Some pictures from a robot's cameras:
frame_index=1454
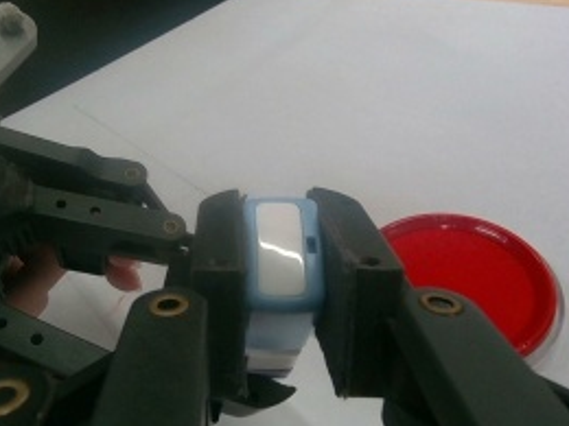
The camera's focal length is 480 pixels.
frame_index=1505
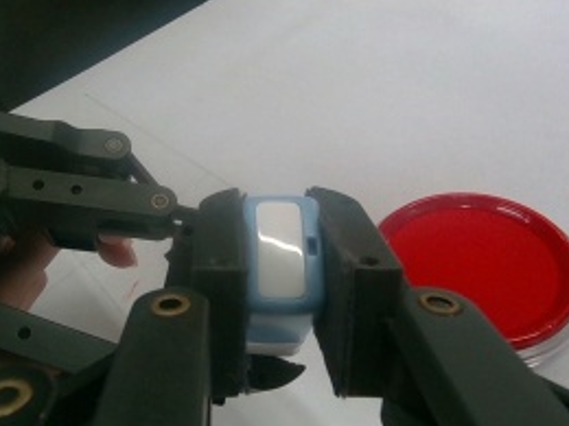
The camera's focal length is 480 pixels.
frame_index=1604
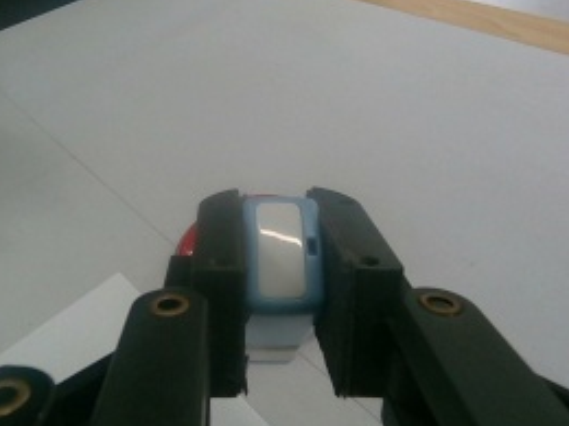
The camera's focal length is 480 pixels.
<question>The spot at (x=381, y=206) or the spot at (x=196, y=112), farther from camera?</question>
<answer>spot at (x=196, y=112)</answer>
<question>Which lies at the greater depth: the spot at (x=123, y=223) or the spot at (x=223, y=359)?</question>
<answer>spot at (x=123, y=223)</answer>
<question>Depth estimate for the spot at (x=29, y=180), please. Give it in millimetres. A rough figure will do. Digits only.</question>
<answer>279</answer>
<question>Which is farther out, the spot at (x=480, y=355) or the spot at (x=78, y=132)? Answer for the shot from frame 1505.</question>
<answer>spot at (x=78, y=132)</answer>
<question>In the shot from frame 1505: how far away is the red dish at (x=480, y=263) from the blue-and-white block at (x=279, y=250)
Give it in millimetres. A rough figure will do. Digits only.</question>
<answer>130</answer>
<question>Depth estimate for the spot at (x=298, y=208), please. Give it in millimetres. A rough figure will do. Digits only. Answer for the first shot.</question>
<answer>93</answer>
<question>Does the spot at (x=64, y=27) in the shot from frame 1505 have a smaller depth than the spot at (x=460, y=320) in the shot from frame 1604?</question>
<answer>no</answer>
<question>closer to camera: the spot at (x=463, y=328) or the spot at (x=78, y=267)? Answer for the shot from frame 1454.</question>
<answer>spot at (x=463, y=328)</answer>
